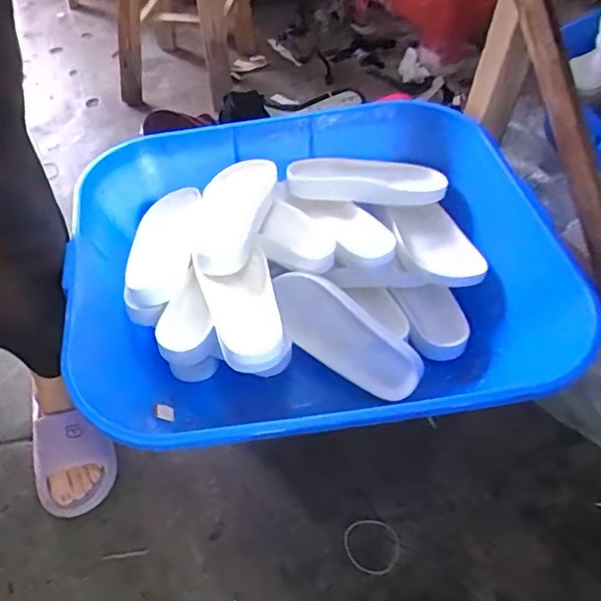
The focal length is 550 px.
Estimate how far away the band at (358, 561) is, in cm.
80.2
